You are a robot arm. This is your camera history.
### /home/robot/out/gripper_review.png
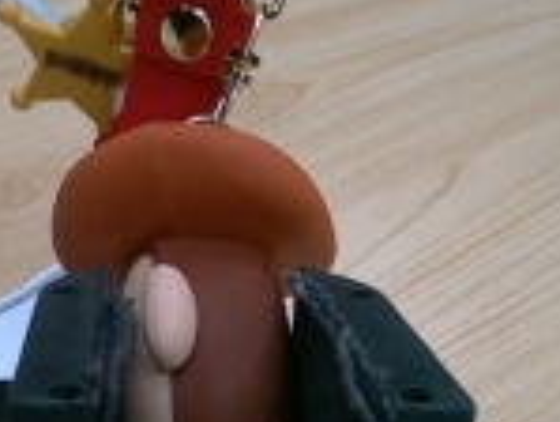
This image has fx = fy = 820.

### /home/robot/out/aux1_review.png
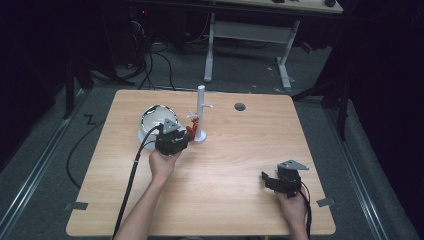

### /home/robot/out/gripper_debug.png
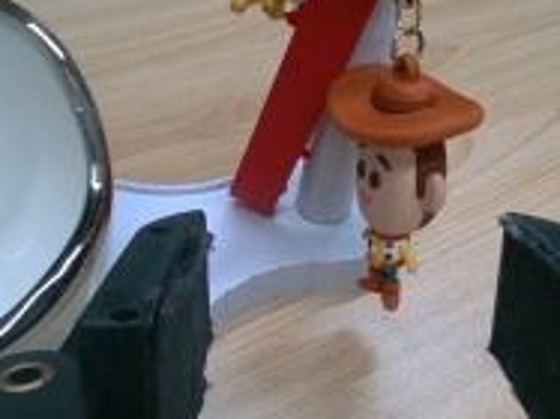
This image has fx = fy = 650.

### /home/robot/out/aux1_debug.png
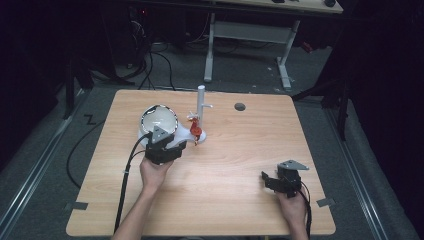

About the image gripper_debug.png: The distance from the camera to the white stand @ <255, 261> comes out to 0.213 m.
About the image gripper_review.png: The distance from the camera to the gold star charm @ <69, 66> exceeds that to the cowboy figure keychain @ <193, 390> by 0.049 m.
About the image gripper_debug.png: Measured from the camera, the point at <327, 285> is 0.222 m away.
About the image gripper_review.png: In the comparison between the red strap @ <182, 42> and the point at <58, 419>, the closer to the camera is the point at <58, 419>.
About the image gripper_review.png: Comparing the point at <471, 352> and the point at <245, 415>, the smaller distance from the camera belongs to the point at <245, 415>.
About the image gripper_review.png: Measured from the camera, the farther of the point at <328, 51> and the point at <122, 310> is the point at <328, 51>.
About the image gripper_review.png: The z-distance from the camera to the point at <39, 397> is 0.072 m.
